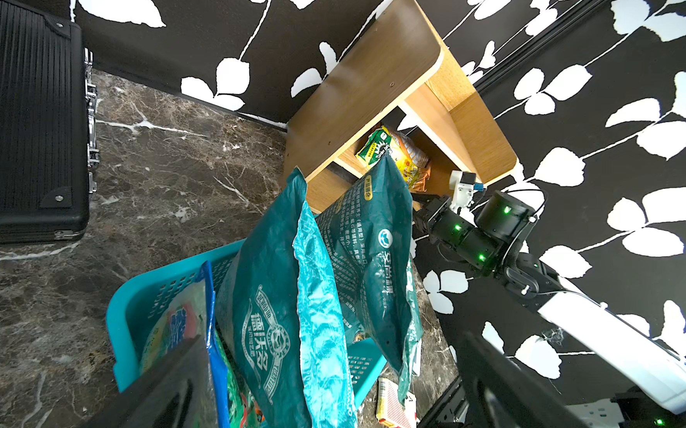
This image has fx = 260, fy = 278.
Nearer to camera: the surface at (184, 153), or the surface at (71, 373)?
That's the surface at (71, 373).
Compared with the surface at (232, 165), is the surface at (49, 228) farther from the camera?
No
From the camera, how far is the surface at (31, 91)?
The surface at (31, 91) sits about 27.8 cm away.
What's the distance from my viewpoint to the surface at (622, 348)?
Close to 37.4 cm.
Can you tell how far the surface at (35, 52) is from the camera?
29.6 cm.
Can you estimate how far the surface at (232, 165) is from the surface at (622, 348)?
~67.0 cm
